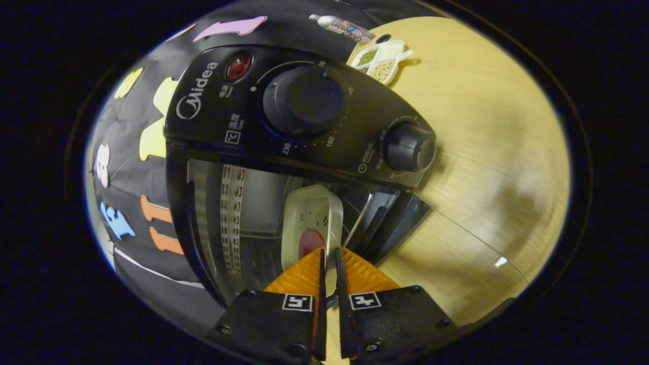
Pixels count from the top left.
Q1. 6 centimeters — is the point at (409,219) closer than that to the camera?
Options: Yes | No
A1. No

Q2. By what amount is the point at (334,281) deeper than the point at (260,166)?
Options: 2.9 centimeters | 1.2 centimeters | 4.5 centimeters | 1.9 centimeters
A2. 4.5 centimeters

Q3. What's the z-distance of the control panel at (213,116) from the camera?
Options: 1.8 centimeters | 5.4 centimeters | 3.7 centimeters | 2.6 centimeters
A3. 5.4 centimeters

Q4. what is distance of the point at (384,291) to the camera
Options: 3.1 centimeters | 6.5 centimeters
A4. 6.5 centimeters

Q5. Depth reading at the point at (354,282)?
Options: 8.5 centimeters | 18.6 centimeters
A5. 8.5 centimeters

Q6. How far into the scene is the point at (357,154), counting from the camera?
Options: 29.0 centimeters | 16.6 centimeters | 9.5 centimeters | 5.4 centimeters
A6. 9.5 centimeters

